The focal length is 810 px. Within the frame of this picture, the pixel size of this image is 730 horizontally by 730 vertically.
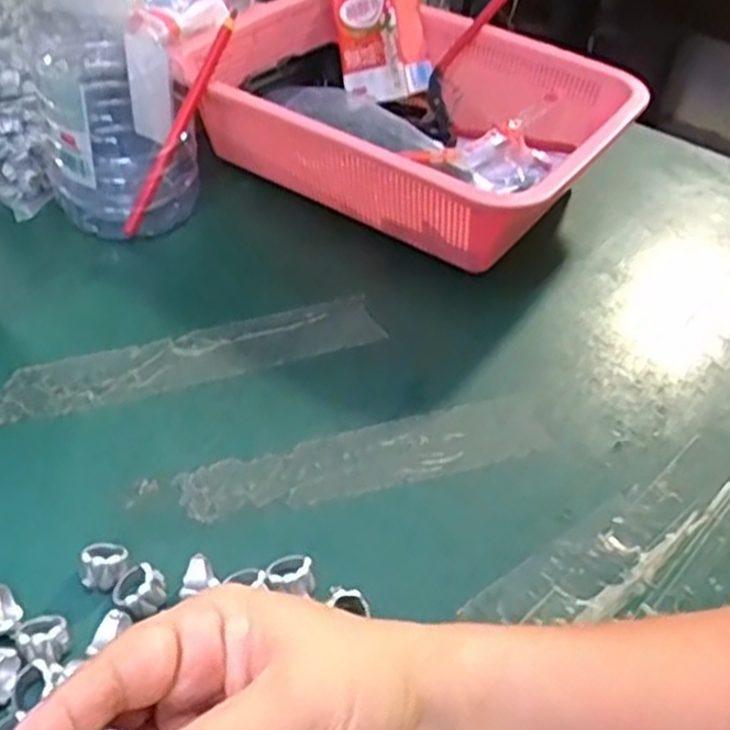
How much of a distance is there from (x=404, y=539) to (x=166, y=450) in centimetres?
13.3

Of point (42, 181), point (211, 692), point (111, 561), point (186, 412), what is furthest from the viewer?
point (42, 181)

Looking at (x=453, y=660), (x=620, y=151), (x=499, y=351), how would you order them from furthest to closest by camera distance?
(x=620, y=151) → (x=499, y=351) → (x=453, y=660)

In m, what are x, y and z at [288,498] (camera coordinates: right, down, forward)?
(-0.039, 0.067, 0.408)

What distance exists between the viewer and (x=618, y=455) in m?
0.446

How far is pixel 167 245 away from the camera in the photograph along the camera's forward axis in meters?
0.551

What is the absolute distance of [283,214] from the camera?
57.7 centimetres

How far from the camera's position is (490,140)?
0.574 meters

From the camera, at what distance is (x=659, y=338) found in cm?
51.3

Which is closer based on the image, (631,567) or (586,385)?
(631,567)

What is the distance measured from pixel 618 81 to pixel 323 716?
1.611ft

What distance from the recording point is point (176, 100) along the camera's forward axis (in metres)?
0.546

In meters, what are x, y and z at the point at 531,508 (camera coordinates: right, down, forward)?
(0.085, 0.073, 0.416)

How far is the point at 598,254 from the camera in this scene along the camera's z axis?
1.915 feet

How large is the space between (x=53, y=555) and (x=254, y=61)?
413 millimetres

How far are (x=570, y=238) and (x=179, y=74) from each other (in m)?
0.296

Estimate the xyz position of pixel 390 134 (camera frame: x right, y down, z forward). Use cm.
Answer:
(1.9, -17.0, 60.0)

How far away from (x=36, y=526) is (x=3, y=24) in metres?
0.382

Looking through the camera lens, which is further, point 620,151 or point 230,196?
point 620,151

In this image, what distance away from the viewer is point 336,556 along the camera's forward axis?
38.6 centimetres

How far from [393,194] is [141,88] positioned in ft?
0.639

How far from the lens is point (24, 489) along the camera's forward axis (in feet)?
1.315
